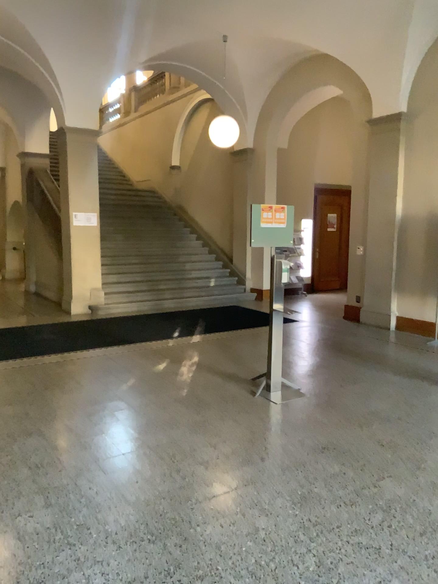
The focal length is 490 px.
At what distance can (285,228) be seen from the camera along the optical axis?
15.3 feet

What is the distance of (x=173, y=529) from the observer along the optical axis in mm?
2555

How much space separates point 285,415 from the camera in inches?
162

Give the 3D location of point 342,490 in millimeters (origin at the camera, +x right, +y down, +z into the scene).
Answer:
(754, 1244, 2959)

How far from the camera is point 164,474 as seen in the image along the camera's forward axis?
10.2 feet

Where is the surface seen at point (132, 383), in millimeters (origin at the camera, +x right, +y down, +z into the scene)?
(-865, 985, 4914)

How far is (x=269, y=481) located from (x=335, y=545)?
0.66 metres

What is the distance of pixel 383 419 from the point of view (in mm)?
4047

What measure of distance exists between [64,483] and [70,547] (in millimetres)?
629

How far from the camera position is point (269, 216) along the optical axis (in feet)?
15.0

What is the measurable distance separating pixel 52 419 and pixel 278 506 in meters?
2.05

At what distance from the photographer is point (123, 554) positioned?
2.36 metres

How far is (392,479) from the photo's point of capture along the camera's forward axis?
10.2 feet

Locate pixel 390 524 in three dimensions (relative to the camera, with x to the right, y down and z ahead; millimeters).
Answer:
(928, 1290, 2629)

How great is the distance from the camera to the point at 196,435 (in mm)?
3699
